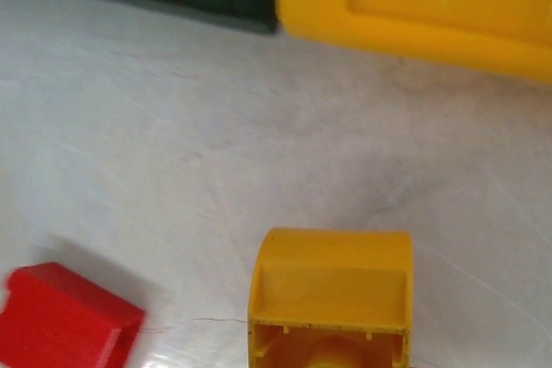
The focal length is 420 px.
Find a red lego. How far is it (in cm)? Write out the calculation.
Pixel: (64, 331)
Endpoints: (6, 301), (124, 366)
Apparent size = √((124 − 6)² + (366 − 301)²) = 135 px
Physical size ≈ 4.0 cm
Depth = focal length × physical size / apparent size = 420 × 4.0 / 135 = 12.4 cm
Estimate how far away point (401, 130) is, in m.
0.121
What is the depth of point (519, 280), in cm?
12.0
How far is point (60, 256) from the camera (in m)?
0.141
